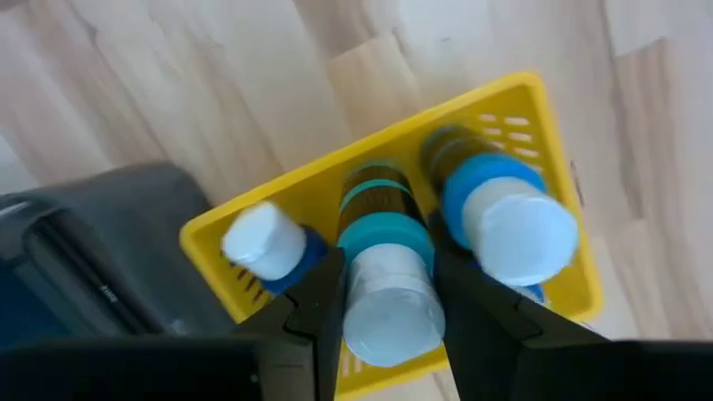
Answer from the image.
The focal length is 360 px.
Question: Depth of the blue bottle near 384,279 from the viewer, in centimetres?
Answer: About 9.1 centimetres from the camera.

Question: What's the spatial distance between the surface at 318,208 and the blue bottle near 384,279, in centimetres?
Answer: Looks like 11.6 centimetres.

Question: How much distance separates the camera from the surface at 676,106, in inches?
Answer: 7.1 inches.

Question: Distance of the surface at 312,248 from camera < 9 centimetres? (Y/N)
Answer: N

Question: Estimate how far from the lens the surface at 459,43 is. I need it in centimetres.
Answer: It's roughly 17.6 centimetres from the lens.

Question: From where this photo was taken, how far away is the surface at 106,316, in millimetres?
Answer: 234 millimetres, roughly.

